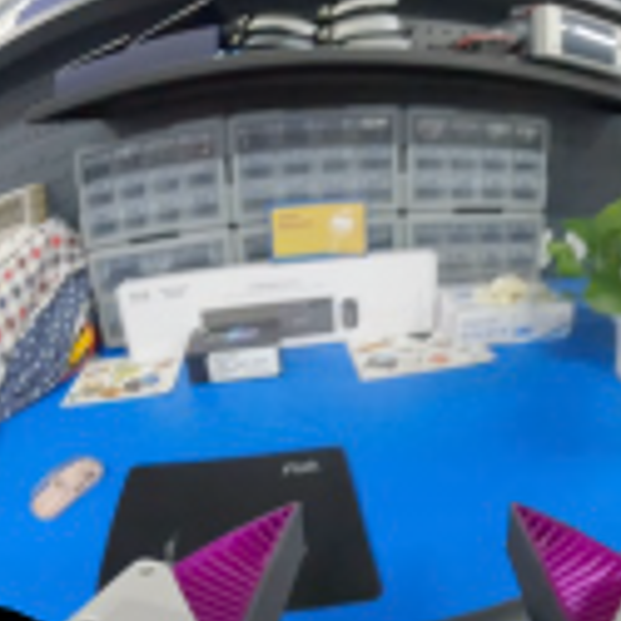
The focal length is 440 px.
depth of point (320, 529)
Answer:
Roughly 36.5 centimeters.
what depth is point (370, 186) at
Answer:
Roughly 71.7 centimeters.
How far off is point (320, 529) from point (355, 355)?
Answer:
Roughly 35.7 centimeters.
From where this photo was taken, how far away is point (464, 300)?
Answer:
Roughly 68.4 centimeters.
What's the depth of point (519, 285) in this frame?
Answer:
Roughly 67.8 centimeters.
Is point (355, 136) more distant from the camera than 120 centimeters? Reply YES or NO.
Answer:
NO.
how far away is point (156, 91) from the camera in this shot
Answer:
Roughly 61.7 centimeters.
